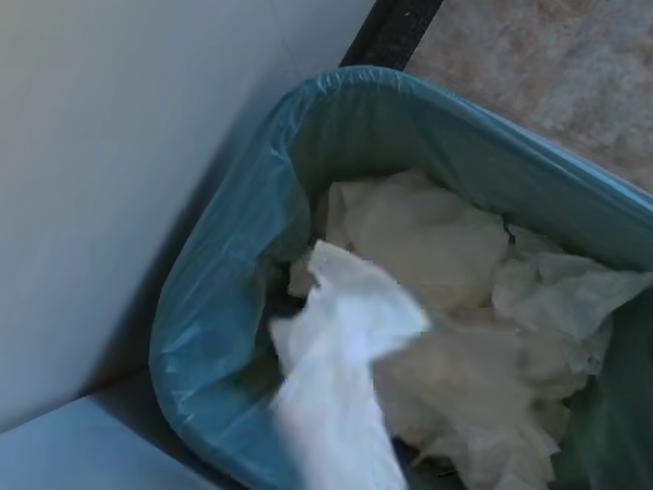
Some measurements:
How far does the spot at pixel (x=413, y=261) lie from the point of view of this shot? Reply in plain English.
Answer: The spot at pixel (x=413, y=261) lies at roughly 71.2 cm from the camera.
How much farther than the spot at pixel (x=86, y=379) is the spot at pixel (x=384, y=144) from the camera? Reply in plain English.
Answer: The distance from the camera to the spot at pixel (x=384, y=144) exceeds that to the spot at pixel (x=86, y=379) by 12.2 cm.
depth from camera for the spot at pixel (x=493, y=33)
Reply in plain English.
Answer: The z-distance from the camera to the spot at pixel (x=493, y=33) is 89.2 cm.
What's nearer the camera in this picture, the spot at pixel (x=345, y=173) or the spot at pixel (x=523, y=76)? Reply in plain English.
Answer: Of the spot at pixel (x=345, y=173) and the spot at pixel (x=523, y=76), the shallower in depth is the spot at pixel (x=345, y=173).
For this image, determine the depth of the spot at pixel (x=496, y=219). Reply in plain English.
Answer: The camera sees the spot at pixel (x=496, y=219) at a depth of 70.6 cm.
